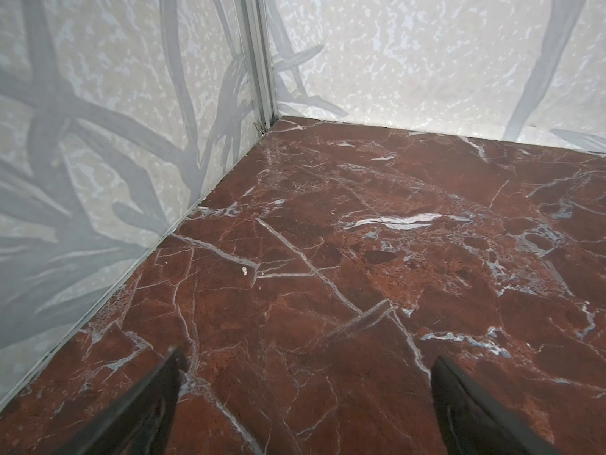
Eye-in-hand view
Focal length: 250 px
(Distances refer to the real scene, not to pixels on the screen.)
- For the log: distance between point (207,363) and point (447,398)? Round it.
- 6 inches.
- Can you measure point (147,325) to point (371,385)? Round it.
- 7 inches.
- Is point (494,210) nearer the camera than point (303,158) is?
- Yes.
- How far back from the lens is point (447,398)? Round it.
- 3 inches.
